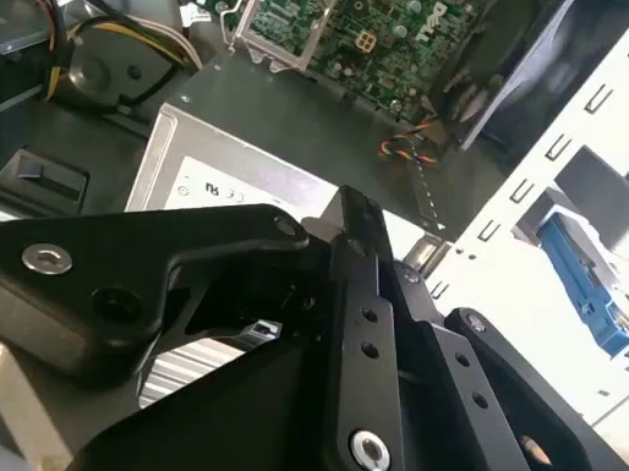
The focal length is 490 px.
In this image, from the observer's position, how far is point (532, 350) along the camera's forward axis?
477 millimetres

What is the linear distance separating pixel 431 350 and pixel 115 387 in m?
0.06

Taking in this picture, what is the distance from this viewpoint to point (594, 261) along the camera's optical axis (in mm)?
317

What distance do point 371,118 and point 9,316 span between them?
301mm

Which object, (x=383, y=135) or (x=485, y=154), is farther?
(x=383, y=135)

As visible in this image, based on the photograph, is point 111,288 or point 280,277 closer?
point 111,288

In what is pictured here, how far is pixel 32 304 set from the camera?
0.07 meters

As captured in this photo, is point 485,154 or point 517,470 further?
point 485,154

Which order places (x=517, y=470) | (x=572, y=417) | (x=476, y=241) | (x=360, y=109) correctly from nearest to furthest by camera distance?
(x=517, y=470) < (x=572, y=417) < (x=476, y=241) < (x=360, y=109)

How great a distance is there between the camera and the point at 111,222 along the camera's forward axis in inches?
3.43

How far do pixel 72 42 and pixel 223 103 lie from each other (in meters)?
0.15

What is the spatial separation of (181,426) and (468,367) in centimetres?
5.2

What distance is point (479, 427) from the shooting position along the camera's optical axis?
0.07 metres

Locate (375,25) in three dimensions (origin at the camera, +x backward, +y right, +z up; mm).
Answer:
(-311, 40, 137)

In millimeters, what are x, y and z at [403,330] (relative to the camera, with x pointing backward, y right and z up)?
(-104, 19, -21)

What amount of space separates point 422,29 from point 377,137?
78 millimetres

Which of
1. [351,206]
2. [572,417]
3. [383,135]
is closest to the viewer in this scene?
[572,417]

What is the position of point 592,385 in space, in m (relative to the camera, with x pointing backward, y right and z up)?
(-0.501, 0.297, -0.161)

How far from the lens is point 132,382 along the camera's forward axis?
7.3 cm

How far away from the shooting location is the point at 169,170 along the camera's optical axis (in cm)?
21.7

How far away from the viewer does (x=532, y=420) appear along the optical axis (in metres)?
0.09

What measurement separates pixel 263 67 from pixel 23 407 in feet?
0.89

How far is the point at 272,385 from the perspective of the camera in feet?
0.25
